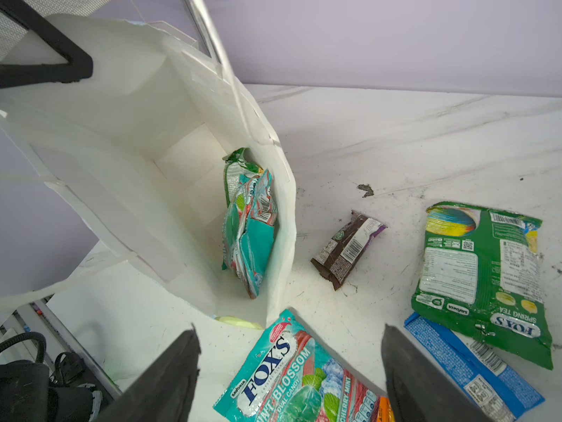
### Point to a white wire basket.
I can't tell, because I don't see any white wire basket.

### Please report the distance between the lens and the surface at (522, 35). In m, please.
Its depth is about 0.384 meters.

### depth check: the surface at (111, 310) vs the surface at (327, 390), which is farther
It would be the surface at (111, 310).

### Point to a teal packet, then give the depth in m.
(250, 234), 0.253 meters

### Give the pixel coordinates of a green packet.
(240, 166)

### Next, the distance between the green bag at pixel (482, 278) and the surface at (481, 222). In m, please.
I get 0.074 meters.

